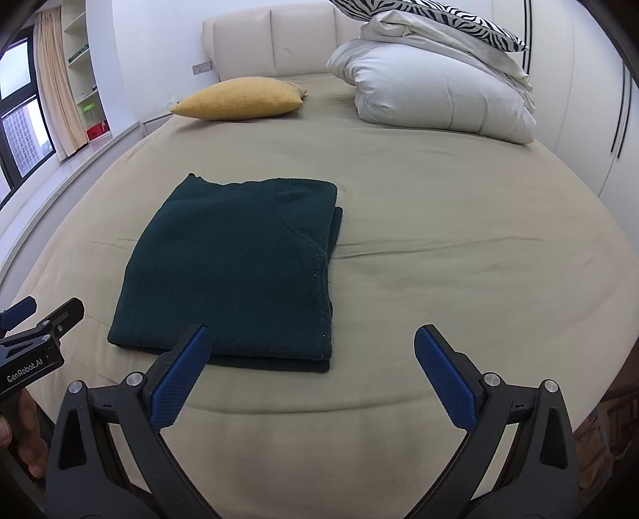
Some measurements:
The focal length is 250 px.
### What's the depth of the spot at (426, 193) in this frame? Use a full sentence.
Relative to the camera, the spot at (426, 193) sits at a depth of 13.7 inches.

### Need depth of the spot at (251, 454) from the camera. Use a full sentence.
In this image, the depth of the spot at (251, 454) is roughly 5.4 inches.

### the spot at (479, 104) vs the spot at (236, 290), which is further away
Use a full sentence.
Of the spot at (479, 104) and the spot at (236, 290), the camera is farther from the spot at (479, 104).

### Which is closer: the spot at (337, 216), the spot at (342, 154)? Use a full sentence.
For the spot at (337, 216) versus the spot at (342, 154), closer to the camera is the spot at (337, 216).

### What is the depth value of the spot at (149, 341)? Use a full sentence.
The spot at (149, 341) has a depth from the camera of 7.2 inches.

